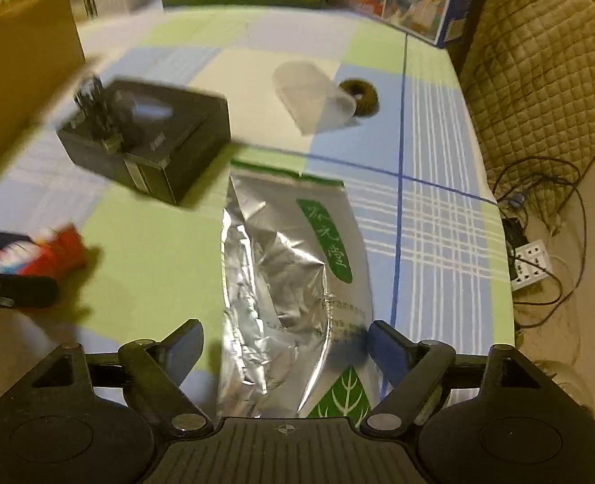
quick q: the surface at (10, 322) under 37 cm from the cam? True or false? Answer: True.
